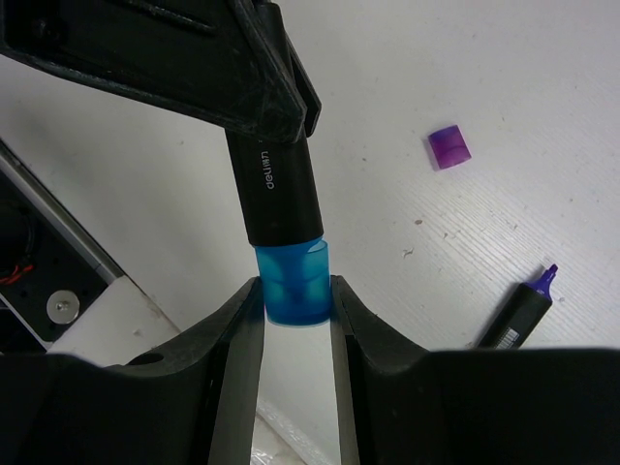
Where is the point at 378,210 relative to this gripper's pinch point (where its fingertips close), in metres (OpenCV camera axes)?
(0.061, -0.040, 0.175)

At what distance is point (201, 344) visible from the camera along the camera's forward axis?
8.3cm

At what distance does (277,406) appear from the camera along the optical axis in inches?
12.30

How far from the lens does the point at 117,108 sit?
0.350 meters

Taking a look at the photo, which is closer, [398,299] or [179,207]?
[398,299]

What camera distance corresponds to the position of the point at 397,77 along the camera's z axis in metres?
0.335

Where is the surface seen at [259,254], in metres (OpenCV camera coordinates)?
(-0.018, 0.006, 0.131)

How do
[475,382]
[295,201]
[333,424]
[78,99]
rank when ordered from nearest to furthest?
1. [475,382]
2. [295,201]
3. [333,424]
4. [78,99]

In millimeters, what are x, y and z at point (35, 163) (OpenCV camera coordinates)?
(-256, -67, 350)

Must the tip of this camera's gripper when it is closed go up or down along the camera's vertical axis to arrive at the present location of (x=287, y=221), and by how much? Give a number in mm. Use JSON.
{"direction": "up", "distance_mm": 24}

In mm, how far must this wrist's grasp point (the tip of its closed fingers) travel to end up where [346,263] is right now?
175

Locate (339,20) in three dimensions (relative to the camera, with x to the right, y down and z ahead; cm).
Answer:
(2.5, -19.4, 34.4)

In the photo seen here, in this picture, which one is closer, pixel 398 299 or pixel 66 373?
pixel 66 373

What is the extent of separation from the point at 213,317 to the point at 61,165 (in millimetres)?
331

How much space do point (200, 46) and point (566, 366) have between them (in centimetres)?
11.0

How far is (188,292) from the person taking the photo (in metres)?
0.328

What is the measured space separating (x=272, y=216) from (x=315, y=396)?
234 mm

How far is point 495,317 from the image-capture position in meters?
0.308

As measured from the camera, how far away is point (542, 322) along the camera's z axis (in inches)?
12.02

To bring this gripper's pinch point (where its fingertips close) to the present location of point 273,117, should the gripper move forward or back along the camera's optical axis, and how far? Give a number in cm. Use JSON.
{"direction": "back", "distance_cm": 3.8}

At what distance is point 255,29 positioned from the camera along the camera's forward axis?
0.336 feet

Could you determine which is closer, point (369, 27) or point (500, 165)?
point (500, 165)

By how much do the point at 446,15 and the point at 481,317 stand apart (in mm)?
265

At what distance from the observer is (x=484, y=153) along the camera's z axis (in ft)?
1.058

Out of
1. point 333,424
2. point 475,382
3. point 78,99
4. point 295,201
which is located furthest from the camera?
point 78,99

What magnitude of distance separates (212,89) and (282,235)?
0.048m

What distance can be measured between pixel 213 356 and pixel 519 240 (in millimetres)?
305
